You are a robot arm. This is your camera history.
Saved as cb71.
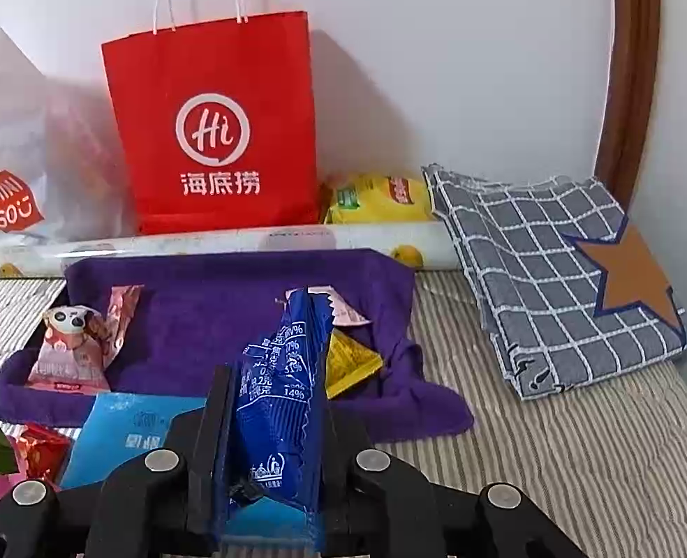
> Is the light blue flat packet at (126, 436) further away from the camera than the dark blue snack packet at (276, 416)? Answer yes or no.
Yes.
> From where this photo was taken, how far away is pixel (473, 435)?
0.307 m.
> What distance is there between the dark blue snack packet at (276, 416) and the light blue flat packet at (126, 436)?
0.193 m.
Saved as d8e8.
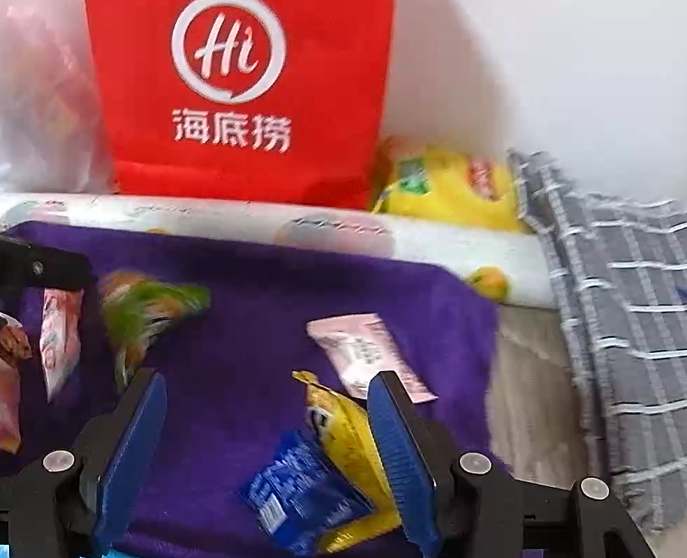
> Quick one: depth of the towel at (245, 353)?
0.256 m.
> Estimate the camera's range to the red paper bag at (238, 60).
0.264 m.
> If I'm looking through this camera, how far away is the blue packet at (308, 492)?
0.160 m.
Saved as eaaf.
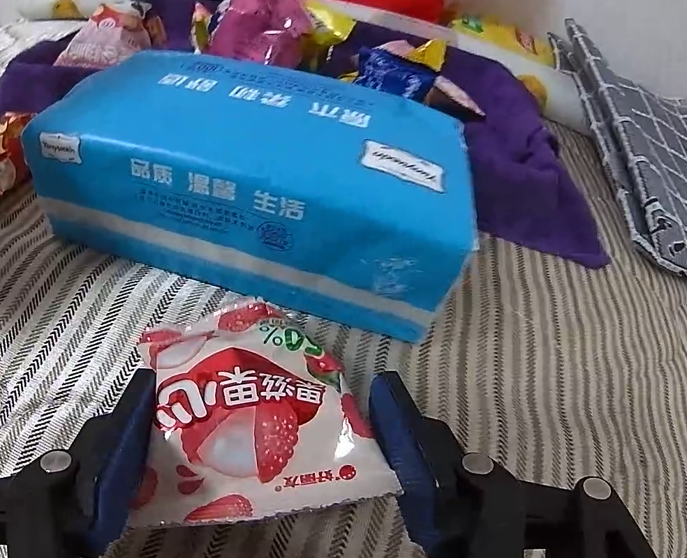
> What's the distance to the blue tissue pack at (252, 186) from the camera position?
0.116 m.
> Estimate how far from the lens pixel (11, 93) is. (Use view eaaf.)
0.189 m.
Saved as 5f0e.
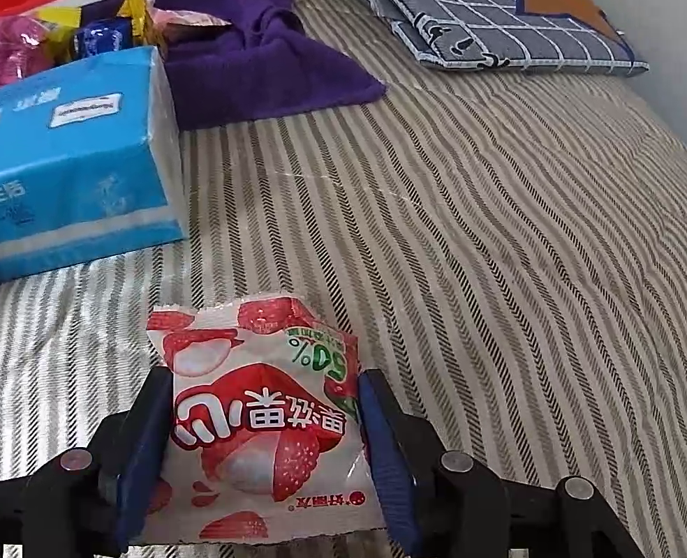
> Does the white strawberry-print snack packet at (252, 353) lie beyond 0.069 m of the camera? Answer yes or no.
Yes.
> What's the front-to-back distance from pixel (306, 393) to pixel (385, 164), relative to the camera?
0.096 m.
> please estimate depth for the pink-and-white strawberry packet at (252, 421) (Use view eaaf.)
0.095 m.
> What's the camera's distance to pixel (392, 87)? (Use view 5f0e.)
0.242 m.
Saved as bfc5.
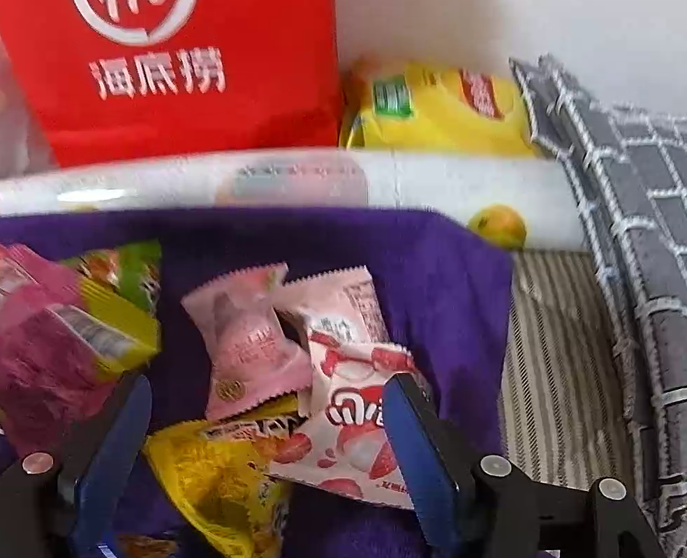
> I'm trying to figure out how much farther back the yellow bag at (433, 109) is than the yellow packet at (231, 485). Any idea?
0.154 m.
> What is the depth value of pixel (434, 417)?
0.092 m.
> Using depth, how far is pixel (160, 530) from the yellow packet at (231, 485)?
0.060 m.
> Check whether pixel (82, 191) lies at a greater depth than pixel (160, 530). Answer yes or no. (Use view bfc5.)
Yes.
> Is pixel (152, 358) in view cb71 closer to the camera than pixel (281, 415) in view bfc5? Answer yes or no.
No.
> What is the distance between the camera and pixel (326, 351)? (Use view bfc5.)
0.172 m.
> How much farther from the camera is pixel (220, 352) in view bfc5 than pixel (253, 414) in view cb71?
0.094 m.
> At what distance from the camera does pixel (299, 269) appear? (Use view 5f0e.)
0.157 m.
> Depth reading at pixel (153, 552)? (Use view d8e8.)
0.132 m.
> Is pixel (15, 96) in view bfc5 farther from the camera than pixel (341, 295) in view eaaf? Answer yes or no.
Yes.
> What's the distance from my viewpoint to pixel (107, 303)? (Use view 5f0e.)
0.142 m.
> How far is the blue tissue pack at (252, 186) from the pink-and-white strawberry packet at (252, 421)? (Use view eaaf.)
0.063 m.
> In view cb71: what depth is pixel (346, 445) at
0.084 m.
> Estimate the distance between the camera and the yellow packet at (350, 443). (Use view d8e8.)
0.172 m.
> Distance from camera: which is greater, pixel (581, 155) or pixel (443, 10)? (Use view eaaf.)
Pixel (443, 10).
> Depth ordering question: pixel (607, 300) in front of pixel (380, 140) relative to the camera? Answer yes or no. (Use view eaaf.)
No.
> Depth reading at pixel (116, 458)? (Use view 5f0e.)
0.070 m.
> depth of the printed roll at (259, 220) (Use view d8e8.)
0.297 m.
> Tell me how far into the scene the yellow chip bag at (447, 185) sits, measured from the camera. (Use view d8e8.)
0.362 m.
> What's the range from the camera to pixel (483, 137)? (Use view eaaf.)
0.270 m.
